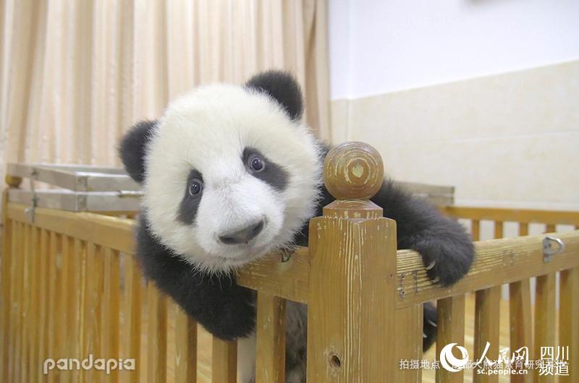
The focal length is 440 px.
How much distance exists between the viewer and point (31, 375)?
55.2 inches

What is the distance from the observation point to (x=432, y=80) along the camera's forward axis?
7.25ft

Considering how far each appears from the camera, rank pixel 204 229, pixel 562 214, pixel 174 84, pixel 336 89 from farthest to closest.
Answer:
pixel 336 89 → pixel 174 84 → pixel 562 214 → pixel 204 229

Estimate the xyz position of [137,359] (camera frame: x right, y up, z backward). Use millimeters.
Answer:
(-324, -360, -941)

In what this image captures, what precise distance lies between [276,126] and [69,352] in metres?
0.91

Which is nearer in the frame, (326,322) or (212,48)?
(326,322)

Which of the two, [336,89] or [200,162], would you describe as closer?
[200,162]

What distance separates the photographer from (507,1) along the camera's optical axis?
192 cm

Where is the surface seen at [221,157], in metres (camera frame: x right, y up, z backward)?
(-0.10, 0.05, -0.65)

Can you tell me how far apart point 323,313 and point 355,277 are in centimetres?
6

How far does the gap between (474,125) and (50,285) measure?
1.83m

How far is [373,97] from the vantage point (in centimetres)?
250

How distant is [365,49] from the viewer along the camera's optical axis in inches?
100

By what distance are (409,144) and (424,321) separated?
158cm

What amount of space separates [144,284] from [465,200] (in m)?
1.60

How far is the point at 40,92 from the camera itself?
173cm

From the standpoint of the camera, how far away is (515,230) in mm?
1881

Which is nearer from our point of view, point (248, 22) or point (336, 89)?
point (248, 22)

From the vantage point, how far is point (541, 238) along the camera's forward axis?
83cm

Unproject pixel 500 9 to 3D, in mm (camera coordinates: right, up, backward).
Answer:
(933, 809, -1946)

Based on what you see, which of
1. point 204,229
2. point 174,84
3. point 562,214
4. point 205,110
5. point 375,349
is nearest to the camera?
point 375,349

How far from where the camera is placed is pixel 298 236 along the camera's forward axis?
0.73 metres

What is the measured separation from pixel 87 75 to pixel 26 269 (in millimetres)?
851
